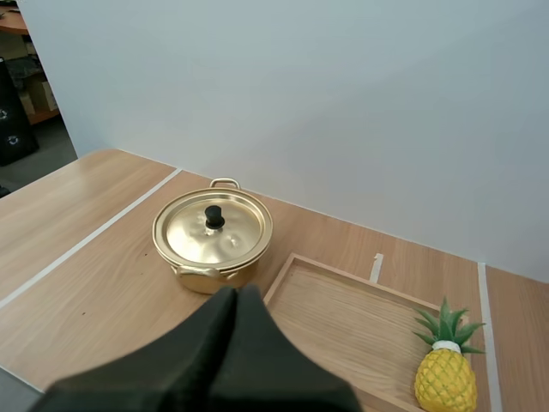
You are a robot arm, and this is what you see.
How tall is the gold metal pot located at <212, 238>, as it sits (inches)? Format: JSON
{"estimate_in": 4.0}
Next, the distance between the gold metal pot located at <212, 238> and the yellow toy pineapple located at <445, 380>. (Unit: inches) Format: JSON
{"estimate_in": 12.5}
